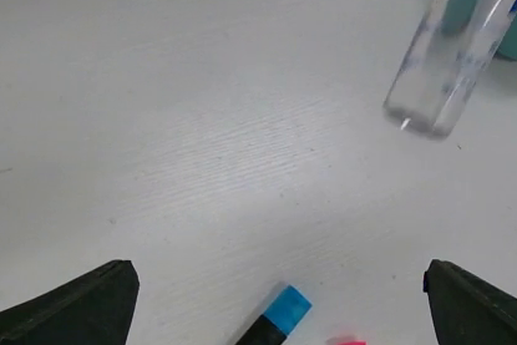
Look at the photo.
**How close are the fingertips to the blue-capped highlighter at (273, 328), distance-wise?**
My estimate: 233 mm.

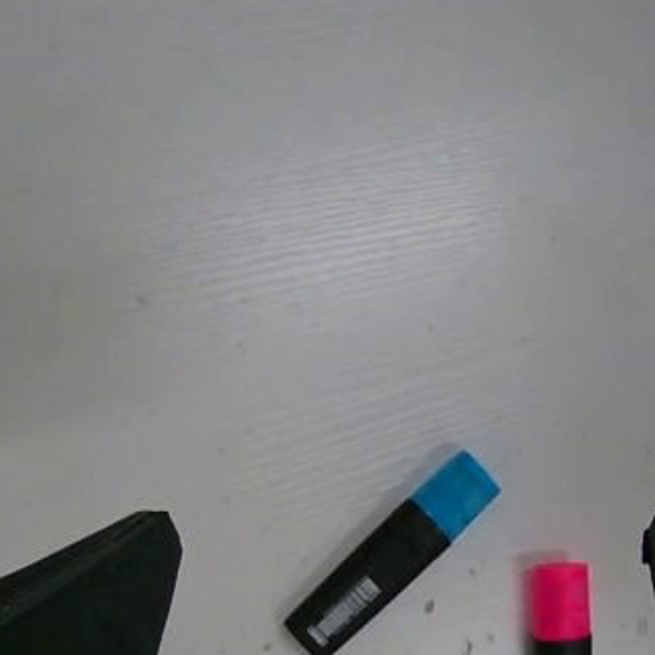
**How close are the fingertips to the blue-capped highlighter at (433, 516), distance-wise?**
My estimate: 182 mm.

